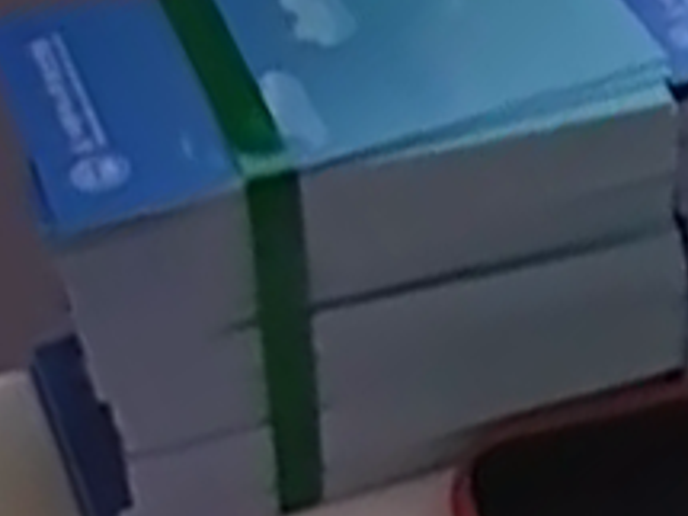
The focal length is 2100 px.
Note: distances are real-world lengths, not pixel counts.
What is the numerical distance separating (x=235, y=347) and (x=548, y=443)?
8.8 centimetres

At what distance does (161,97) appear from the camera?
0.479 meters

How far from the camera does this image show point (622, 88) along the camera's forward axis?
46.2 centimetres

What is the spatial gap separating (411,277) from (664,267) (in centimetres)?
6.4

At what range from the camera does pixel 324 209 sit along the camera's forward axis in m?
0.459

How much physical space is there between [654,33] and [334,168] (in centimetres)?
8.4

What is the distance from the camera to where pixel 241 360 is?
481mm

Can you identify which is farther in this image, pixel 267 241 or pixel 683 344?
pixel 683 344

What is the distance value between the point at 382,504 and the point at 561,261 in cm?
7.6

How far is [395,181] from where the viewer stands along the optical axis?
458 millimetres

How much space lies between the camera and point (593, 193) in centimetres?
47.8

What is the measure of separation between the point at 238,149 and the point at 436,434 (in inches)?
3.52

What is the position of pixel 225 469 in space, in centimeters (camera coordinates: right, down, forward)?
(-2.7, 4.9, 50.0)

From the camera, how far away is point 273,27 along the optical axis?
1.611ft

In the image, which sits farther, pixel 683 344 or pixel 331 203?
pixel 683 344

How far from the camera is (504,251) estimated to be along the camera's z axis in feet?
1.581

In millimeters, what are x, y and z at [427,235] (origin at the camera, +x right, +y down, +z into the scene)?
(19, -5, 471)

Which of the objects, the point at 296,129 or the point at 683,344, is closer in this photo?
the point at 296,129

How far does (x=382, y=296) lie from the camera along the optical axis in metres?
0.481

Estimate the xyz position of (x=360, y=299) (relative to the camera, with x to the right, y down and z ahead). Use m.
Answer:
(0.004, 0.009, 0.479)

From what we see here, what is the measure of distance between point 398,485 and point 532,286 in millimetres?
63
